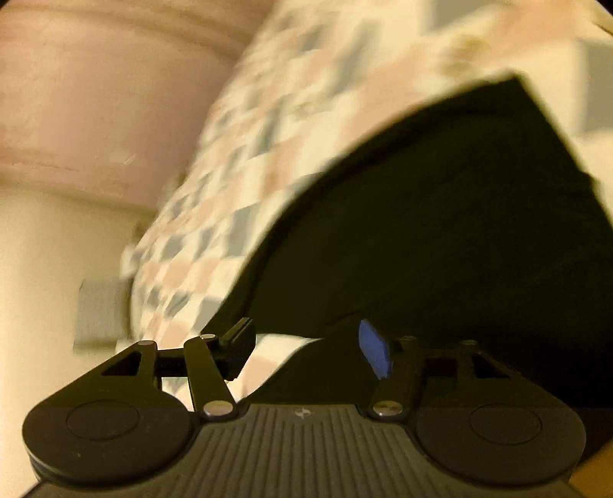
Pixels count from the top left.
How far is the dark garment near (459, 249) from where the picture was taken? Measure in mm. 244 millimetres
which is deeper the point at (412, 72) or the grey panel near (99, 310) the grey panel near (99, 310)
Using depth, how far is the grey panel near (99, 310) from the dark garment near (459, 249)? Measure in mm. 1691 millimetres
